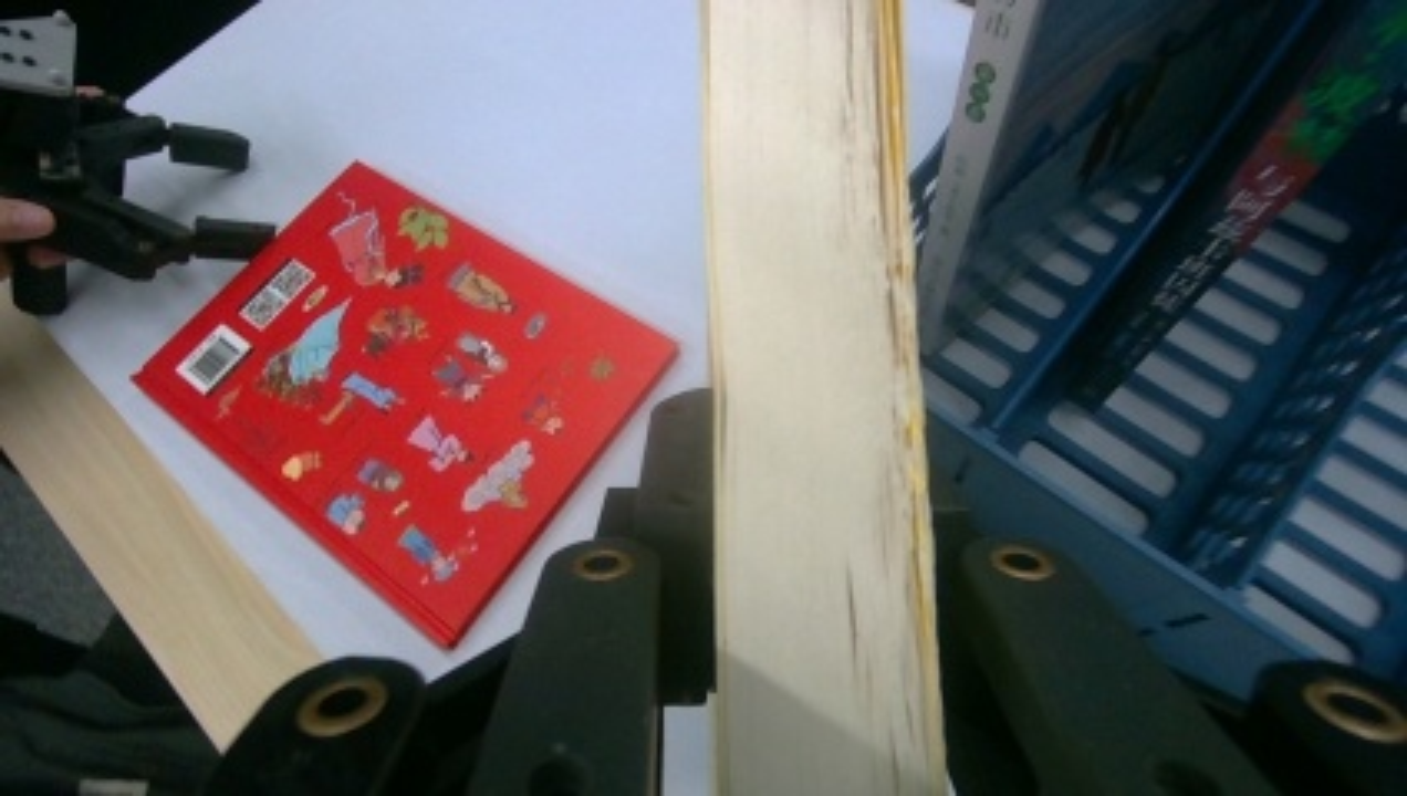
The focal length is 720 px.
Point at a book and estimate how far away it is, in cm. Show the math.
Location: (406, 379)
Opposite edges: (290, 516), (500, 242)
Size in pixels = sqrt((500 - 290)**2 + (516 - 242)**2) = 345 px
True size ~ 17.4 cm
Depth = focal length * true size / size in pixels = 720 * 17.4 / 345 = 36.3 cm
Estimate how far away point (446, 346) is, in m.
0.372
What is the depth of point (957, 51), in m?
0.427
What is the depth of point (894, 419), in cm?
7.1
